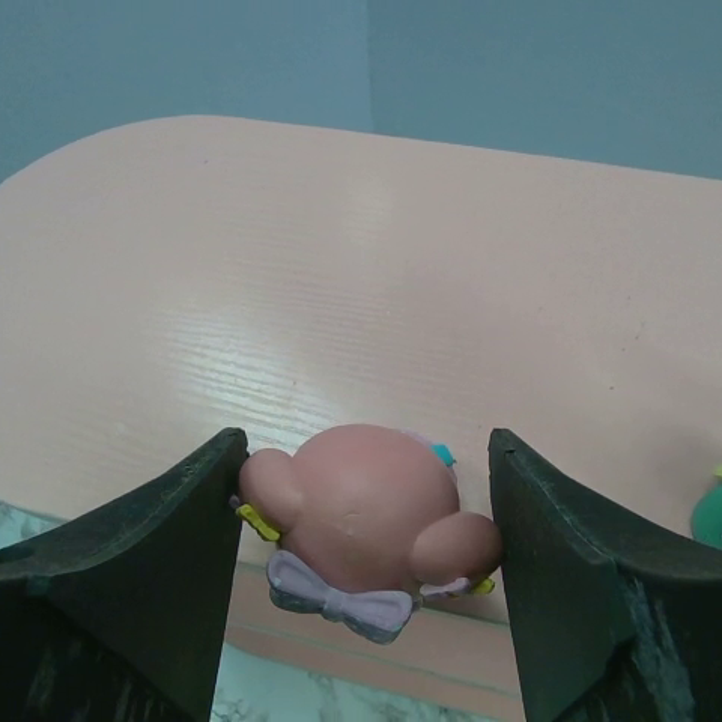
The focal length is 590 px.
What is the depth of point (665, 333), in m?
0.20
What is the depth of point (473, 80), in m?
0.57
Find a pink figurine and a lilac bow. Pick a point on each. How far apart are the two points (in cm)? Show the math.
Pink figurine: pixel (361, 515), depth ≈ 12.1 cm
Lilac bow: pixel (378, 615), depth ≈ 12.0 cm
Gap in the image plane ≈ 2.1 cm
Depth gap = 12.1 − 12.0 = 0.1 cm
Total distance = √(gap in the image plane² + depth gap²) = √(2.1² + 0.1²) = 2.1 cm
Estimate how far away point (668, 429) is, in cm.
18.2
